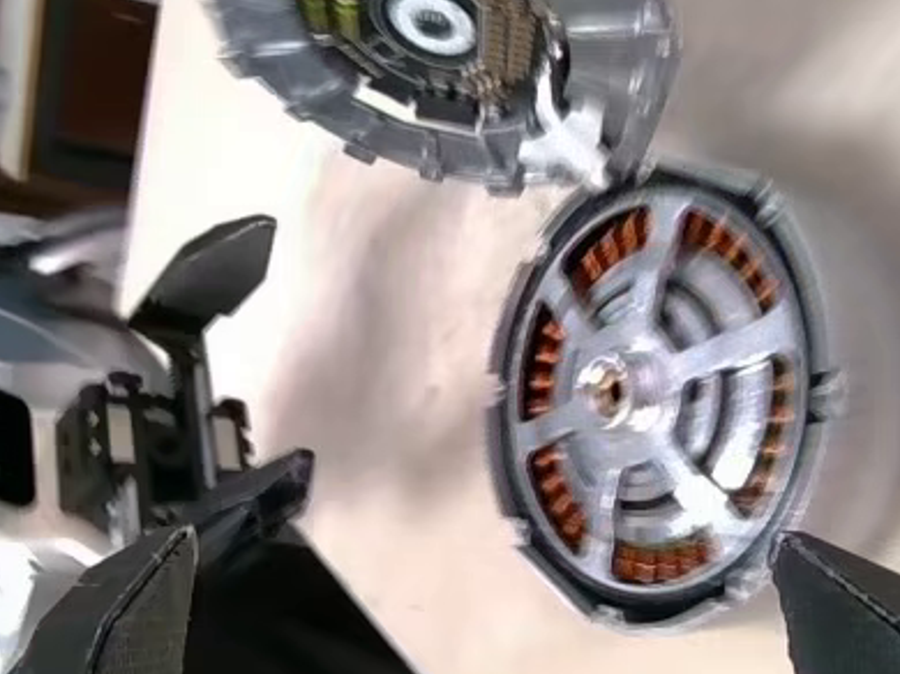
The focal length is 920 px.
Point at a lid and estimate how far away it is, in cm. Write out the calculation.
Position in the image: (471, 24)
Edges: (222, 33), (675, 33)
Size in the image = 675 - 222 = 453 px
Physical size ≈ 8.5 cm
Distance from the camera = focal length · physical size / size in the image = 920 · 8.5 / 453 = 17.3 cm
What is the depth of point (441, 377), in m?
0.26
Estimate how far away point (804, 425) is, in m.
0.14
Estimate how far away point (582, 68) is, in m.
0.16
